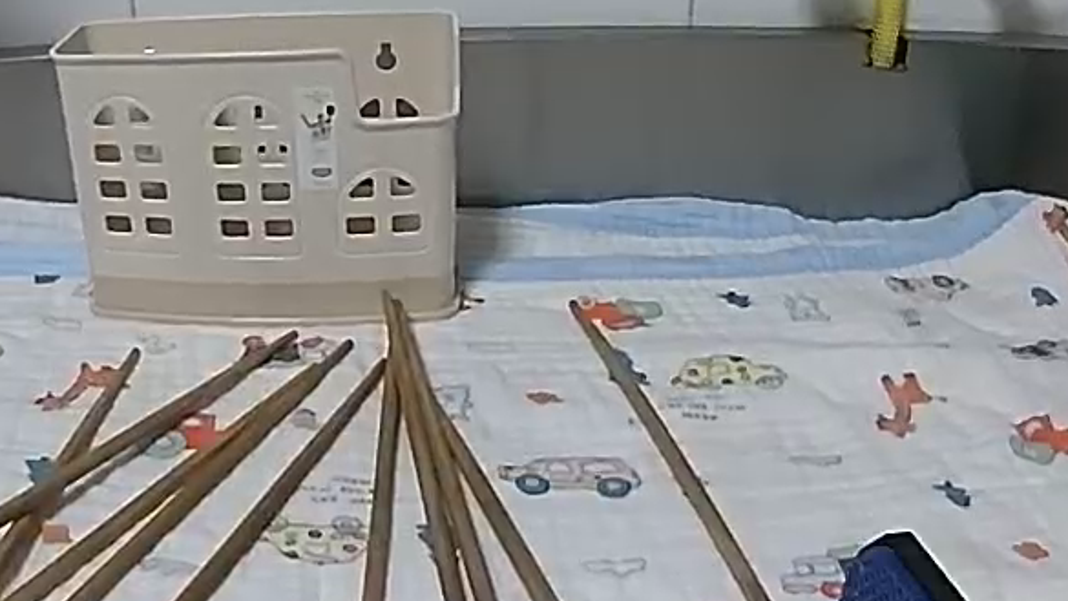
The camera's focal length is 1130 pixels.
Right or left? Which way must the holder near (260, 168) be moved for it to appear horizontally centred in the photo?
right
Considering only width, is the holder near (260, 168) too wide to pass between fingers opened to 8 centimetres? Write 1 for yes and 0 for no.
1
